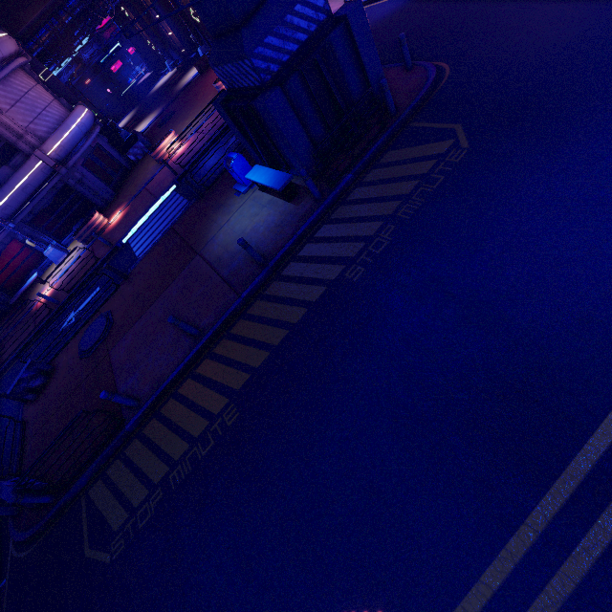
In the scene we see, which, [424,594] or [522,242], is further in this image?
[522,242]

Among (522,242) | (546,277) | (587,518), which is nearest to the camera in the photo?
(587,518)

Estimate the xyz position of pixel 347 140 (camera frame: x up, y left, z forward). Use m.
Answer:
(5.44, -1.36, 10.03)

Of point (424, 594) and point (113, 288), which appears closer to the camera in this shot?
point (424, 594)

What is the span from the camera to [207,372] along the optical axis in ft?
27.8

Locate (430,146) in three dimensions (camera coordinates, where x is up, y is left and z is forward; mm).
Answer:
(4349, -3409, 8359)

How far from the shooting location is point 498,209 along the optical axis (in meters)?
6.38

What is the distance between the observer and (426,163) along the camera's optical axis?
26.7 ft

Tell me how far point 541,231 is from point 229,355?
297 inches

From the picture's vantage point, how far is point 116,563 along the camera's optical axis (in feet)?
22.7

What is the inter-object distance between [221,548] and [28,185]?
78.4ft

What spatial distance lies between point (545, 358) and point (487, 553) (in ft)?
9.40

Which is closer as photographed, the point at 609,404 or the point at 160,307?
the point at 609,404

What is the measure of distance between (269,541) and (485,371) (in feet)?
15.8

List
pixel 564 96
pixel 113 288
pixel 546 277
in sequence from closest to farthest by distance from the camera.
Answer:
1. pixel 546 277
2. pixel 564 96
3. pixel 113 288

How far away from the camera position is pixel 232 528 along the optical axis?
5934mm

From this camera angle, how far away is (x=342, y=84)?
9.30 metres

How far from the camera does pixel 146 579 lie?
6.33 m

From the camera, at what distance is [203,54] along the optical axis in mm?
28344

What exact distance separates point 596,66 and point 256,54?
26.4 ft

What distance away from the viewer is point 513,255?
5.75m

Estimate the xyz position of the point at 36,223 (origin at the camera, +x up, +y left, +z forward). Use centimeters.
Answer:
(571, 1858, 2112)

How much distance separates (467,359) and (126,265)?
51.9 ft
